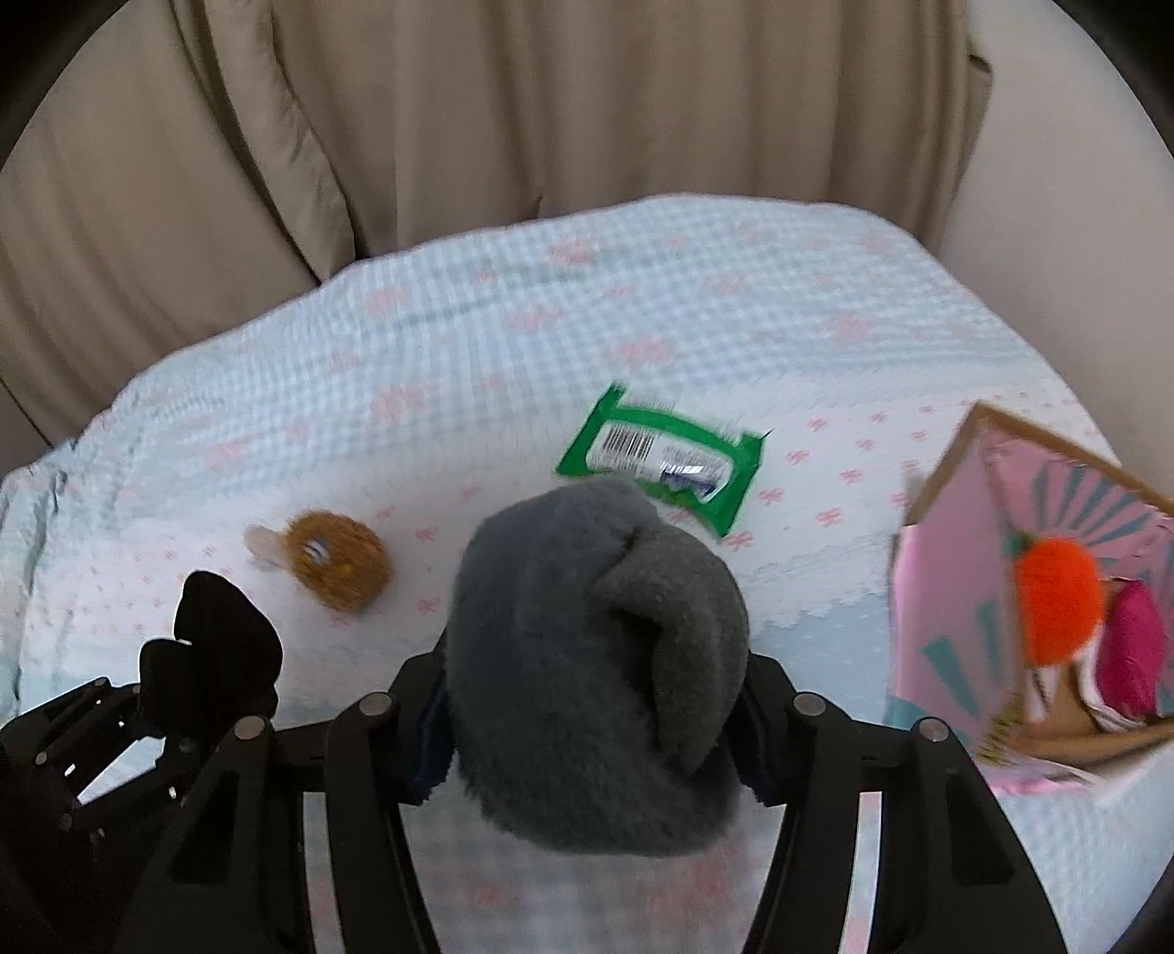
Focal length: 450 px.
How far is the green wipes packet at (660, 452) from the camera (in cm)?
24.4
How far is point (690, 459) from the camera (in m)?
0.221
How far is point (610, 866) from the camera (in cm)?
14.5
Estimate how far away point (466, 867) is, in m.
0.146
